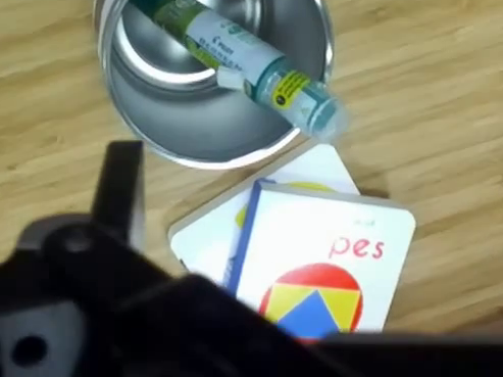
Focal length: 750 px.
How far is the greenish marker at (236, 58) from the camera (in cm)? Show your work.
Physical span: about 2.4 cm
Endpoints: (220, 86), (252, 34)
Span in the image = sqrt((252 - 220)^2 + (86 - 34)^2) = 61 px
Distance = focal length * physical span / span in the image = 750 * 2.4 / 61 = 29.5 cm
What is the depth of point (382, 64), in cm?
39.7
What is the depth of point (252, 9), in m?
0.351
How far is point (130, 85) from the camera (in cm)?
33.5
